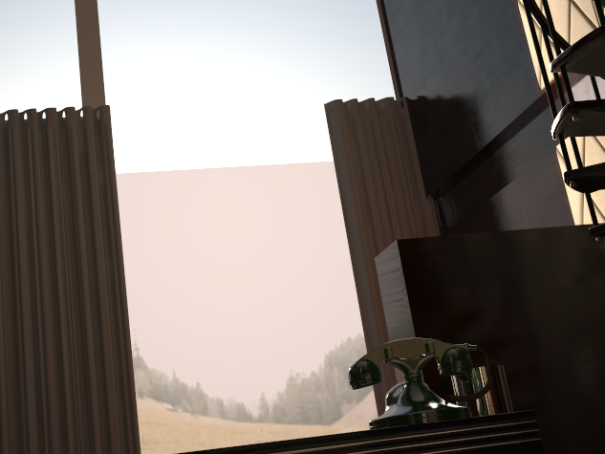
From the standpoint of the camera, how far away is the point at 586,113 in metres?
2.90

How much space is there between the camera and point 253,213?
6875mm

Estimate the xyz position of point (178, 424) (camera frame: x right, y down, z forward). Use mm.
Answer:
(-917, 1460, 6214)

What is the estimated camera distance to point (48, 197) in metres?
5.79

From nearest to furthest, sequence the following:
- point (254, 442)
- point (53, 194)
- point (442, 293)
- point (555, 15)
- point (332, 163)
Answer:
point (442, 293) < point (555, 15) < point (53, 194) < point (254, 442) < point (332, 163)

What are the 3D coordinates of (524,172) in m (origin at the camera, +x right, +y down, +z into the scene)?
(1.30, -0.32, 5.12)

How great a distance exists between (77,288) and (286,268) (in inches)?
71.0

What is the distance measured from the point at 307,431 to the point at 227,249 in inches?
60.1

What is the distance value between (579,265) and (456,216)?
222 centimetres

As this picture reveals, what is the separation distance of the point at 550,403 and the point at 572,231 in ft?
2.65

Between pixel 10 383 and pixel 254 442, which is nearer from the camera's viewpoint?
pixel 10 383

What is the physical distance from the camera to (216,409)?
20.7ft

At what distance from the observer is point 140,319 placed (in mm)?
6382

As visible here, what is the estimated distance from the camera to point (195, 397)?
6307mm

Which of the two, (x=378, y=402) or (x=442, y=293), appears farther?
(x=378, y=402)

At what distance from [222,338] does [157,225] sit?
3.39 ft

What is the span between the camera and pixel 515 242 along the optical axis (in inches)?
154

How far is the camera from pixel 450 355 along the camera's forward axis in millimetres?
1296

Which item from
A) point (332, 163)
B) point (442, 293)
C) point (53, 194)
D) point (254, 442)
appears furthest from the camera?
point (332, 163)

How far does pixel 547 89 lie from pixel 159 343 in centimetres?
403

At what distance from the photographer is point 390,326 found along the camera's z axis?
393 cm

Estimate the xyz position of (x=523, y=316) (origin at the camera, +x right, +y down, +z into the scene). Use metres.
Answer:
(0.96, 0.39, 3.81)

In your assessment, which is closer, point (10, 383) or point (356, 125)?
point (10, 383)
